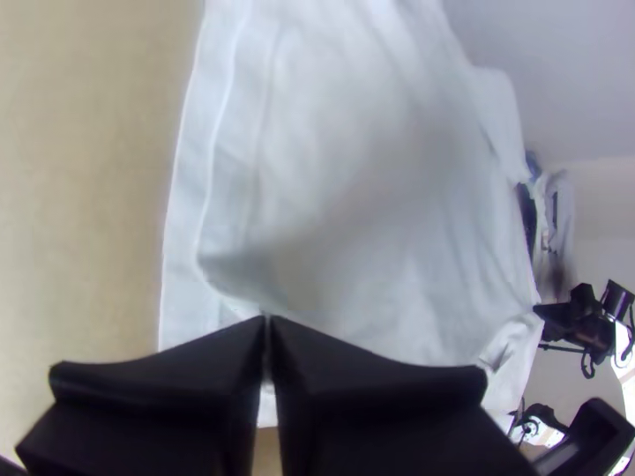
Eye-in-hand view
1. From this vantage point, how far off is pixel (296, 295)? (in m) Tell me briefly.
Along the camera's viewing axis, pixel (296, 295) is 0.162 meters out.
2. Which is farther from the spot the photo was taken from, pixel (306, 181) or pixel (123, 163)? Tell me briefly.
Between pixel (306, 181) and pixel (123, 163), the one lying at greater depth is pixel (306, 181).
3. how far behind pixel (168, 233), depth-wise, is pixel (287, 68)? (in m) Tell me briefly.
Depth-wise, pixel (287, 68) exceeds pixel (168, 233) by 0.044 meters.
